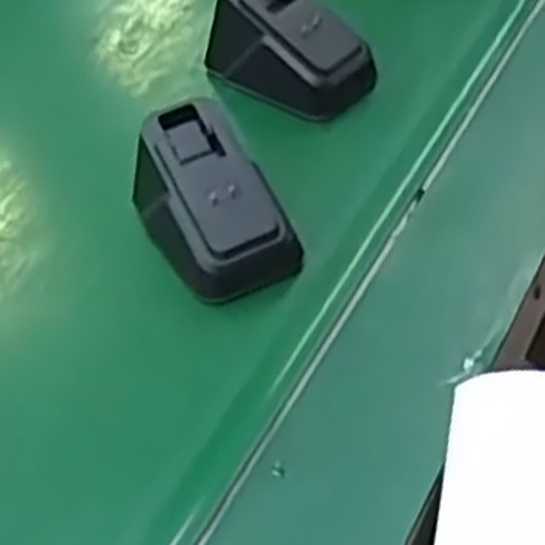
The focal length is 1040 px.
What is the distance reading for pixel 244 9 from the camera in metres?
0.43

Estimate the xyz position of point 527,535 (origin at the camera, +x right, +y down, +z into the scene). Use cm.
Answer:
(6.8, 7.0, 27.3)

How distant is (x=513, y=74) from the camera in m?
0.43

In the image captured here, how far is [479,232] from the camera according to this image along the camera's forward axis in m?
0.37

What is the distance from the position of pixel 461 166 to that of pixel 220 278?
4.23 inches

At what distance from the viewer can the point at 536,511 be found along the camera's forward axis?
0.28 meters

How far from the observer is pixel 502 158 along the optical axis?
0.40 meters

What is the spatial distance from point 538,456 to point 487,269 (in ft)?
0.30

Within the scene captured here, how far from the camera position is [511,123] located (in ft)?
1.34

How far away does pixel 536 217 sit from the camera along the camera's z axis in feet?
1.23

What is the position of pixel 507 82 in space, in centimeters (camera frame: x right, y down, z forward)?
(9.7, -7.8, 42.5)

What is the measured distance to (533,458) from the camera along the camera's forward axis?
28.3cm

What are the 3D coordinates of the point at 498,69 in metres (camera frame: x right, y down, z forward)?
(0.094, -0.084, 0.428)

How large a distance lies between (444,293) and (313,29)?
134mm

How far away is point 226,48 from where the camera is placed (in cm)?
44.2
